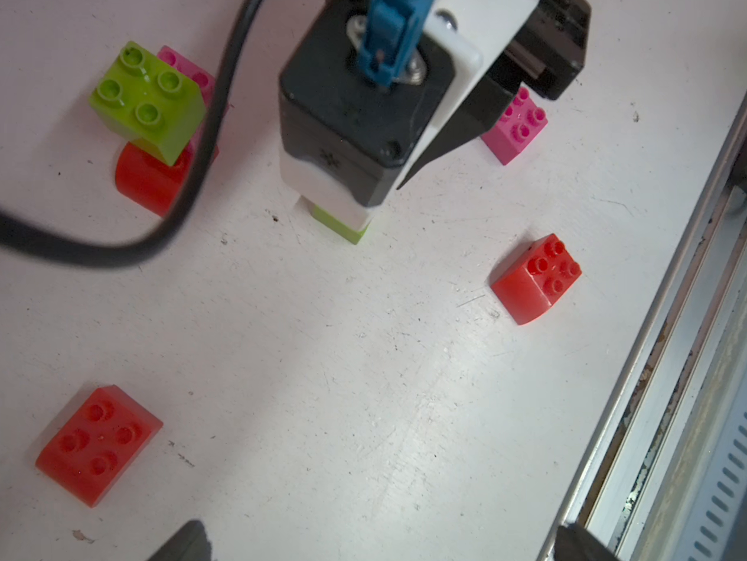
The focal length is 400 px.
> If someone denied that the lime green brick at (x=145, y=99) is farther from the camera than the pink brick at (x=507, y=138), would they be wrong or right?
Right.
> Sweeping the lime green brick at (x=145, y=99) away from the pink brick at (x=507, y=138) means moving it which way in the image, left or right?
Left.
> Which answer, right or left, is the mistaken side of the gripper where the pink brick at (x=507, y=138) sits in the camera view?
Left.
